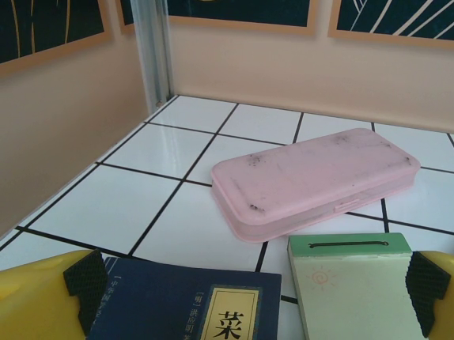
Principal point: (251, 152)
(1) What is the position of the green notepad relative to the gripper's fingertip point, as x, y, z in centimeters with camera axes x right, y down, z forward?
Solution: (6.8, 5.7, 11.9)
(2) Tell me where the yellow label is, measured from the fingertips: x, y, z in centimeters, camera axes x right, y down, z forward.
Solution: (-1.5, 6.8, 10.0)
